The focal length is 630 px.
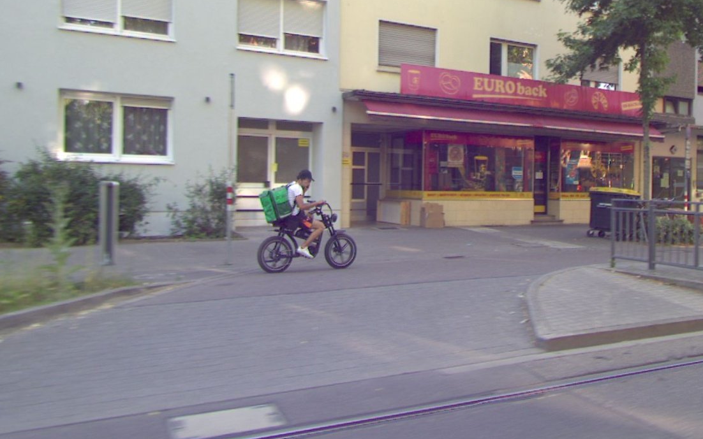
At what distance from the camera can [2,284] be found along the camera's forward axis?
716cm

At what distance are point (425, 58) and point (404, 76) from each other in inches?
64.5

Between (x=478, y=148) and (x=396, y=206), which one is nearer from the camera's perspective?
(x=396, y=206)

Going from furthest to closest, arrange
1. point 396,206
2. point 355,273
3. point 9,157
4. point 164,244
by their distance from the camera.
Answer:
1. point 396,206
2. point 9,157
3. point 164,244
4. point 355,273

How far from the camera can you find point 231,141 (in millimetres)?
15879

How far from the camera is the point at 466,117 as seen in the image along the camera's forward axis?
17372 millimetres

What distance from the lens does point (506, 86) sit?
61.0 feet

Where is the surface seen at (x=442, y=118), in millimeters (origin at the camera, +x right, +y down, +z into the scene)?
(2518, -2668, 17006)

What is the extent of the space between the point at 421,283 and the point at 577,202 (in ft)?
48.2

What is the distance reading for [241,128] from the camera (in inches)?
665

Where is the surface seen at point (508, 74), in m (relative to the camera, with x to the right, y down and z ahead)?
(4.76, -4.23, 18.52)

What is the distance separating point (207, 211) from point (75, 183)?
2814 millimetres

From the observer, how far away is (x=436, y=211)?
1819 centimetres

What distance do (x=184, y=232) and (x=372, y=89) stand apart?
19.4ft

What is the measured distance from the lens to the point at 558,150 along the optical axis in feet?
67.9

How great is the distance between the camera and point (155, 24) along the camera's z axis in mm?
15590

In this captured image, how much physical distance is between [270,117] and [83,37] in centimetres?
482

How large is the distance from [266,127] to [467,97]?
5722 mm

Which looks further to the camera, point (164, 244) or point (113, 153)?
point (113, 153)

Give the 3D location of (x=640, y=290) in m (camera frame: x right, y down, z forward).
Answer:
(3.44, 0.83, 7.24)

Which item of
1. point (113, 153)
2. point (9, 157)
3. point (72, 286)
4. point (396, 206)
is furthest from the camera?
point (396, 206)

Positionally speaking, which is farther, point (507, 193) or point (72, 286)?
point (507, 193)

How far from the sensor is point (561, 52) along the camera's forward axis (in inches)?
705
